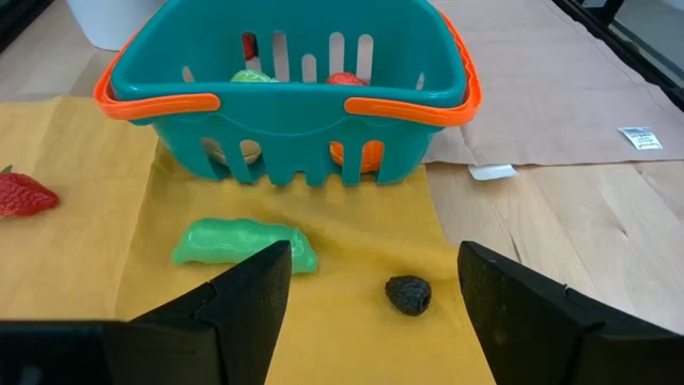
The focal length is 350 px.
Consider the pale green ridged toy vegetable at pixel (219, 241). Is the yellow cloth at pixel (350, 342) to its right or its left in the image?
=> Right.
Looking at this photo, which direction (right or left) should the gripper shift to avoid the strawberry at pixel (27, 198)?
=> Right.
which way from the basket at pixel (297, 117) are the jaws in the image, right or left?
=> Right.
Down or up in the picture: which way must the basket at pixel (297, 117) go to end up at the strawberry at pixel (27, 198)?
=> Down.
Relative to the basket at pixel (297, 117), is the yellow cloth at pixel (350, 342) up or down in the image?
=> Down.
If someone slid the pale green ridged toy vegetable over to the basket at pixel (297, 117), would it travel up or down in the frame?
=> Up.
